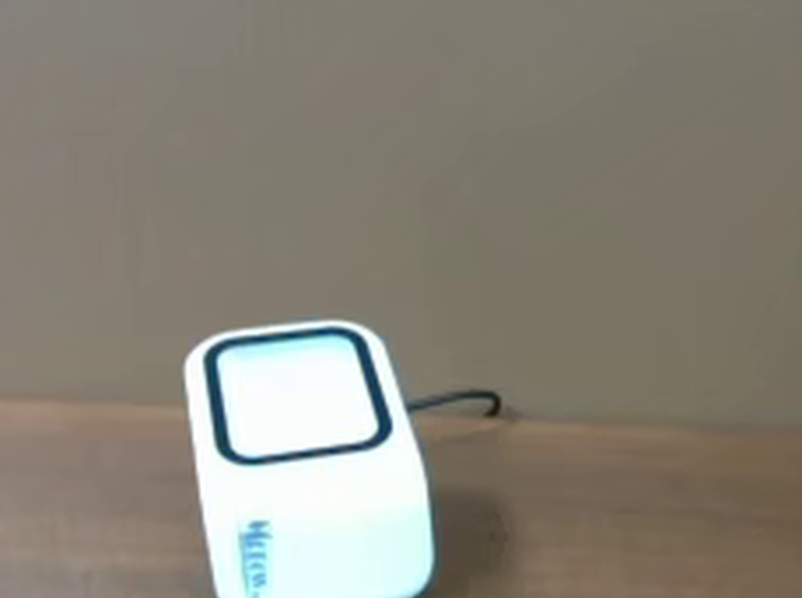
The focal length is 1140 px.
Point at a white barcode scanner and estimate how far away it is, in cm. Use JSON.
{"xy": [302, 442], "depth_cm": 46.4}
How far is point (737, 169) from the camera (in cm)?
56.8
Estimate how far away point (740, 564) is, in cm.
49.6
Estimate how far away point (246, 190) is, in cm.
61.2
